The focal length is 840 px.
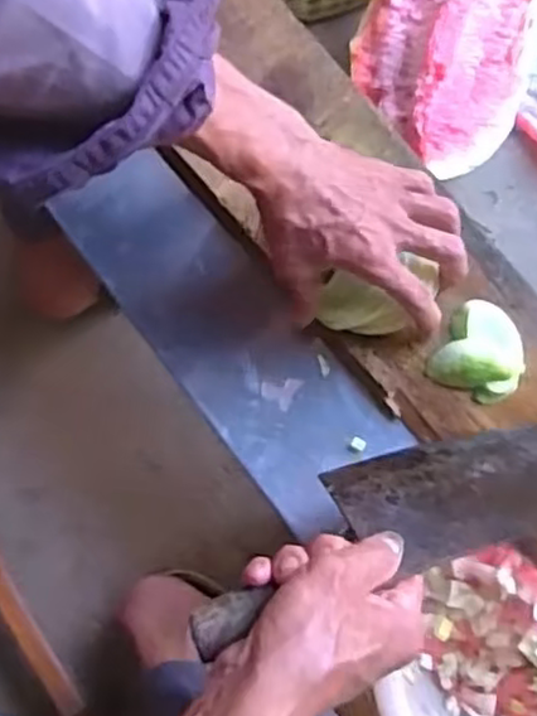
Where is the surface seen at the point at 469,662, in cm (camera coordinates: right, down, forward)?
(18.0, 26.7, 74.4)

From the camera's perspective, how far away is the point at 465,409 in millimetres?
594

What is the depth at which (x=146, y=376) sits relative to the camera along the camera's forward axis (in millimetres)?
860

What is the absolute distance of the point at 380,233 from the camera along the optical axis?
53.5 centimetres

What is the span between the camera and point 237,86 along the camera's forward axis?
0.460m

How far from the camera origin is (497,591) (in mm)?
720

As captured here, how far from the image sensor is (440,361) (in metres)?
0.596

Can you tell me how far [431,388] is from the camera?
0.602 meters

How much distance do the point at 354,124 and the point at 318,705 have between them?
16.63 inches

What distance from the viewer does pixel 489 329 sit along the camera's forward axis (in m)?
0.593

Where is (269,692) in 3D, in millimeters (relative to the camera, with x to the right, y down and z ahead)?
(2, 146, 377)

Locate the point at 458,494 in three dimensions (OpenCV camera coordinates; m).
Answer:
(0.118, 0.083, 0.510)

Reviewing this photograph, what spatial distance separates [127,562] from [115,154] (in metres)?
0.510

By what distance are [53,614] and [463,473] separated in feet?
1.488

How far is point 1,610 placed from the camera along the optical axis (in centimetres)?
75.9
